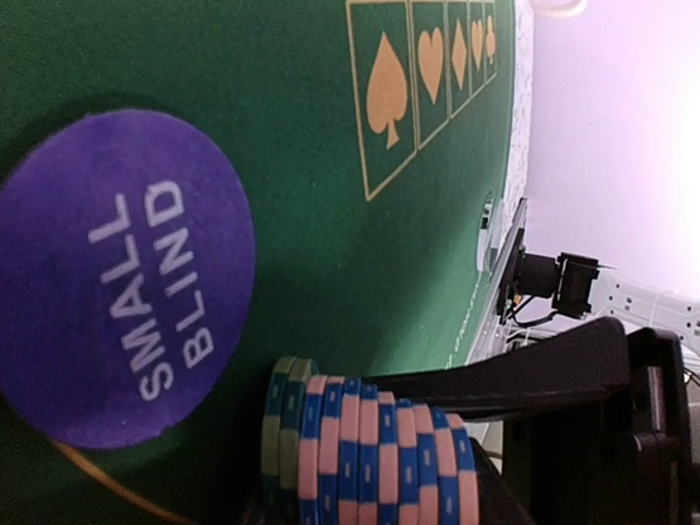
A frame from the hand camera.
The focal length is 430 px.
Question: From where this photo was taken, how far away is the surface at 226,360 (cm)?
Answer: 7.1

Question: Range to the surface at 624,429 (cm)?
Answer: 10.1

Question: Depth estimate for the surface at 197,330, please. Measure in cm.
Answer: 6.3

Question: What's the depth of the surface at 580,80 in this frame (cm)?
Answer: 61.7

Question: Is the distance from the camera to the surface at 151,290 smaller than the distance from the camera to the surface at 527,456? Yes or no?
Answer: Yes.

